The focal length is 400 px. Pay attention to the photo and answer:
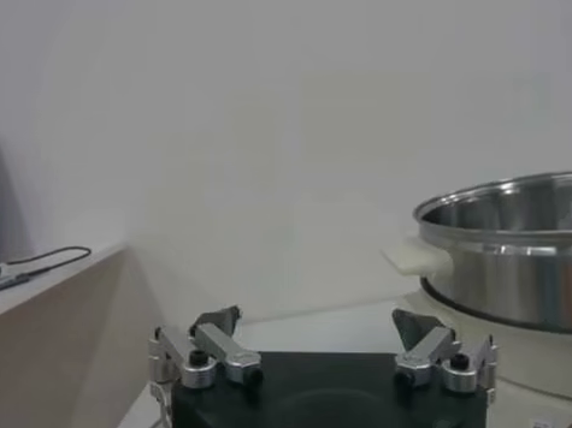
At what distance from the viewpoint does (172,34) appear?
70.2 centimetres

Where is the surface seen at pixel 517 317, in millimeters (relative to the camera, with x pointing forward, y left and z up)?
(291, -176, -79)

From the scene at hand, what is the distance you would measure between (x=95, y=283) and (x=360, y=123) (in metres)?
0.57

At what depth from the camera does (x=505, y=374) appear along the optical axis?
0.32 meters

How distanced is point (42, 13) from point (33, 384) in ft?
2.28

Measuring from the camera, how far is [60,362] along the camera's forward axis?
782 mm

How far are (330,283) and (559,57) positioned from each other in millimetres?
566

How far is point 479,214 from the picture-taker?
0.47 meters

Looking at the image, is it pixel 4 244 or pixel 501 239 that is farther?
pixel 4 244

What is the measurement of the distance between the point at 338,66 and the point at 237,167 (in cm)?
25.2

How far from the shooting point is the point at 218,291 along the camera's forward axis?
75.0 centimetres

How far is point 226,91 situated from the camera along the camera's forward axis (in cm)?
70.8

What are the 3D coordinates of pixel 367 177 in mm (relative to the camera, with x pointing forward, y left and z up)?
(710, -148, 66)

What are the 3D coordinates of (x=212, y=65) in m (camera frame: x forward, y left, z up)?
(0.705, 0.129, 0.261)

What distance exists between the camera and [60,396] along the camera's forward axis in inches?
31.17

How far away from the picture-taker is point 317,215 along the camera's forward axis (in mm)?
723

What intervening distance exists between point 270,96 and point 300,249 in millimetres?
279

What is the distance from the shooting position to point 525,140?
2.246ft

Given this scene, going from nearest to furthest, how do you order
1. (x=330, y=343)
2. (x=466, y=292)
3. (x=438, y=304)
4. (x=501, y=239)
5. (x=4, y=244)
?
(x=501, y=239)
(x=466, y=292)
(x=438, y=304)
(x=330, y=343)
(x=4, y=244)

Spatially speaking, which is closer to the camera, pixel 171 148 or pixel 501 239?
pixel 501 239

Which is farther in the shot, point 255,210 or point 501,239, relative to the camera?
point 255,210

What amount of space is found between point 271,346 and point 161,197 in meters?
0.33

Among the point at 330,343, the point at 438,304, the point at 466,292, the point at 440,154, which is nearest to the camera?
the point at 466,292
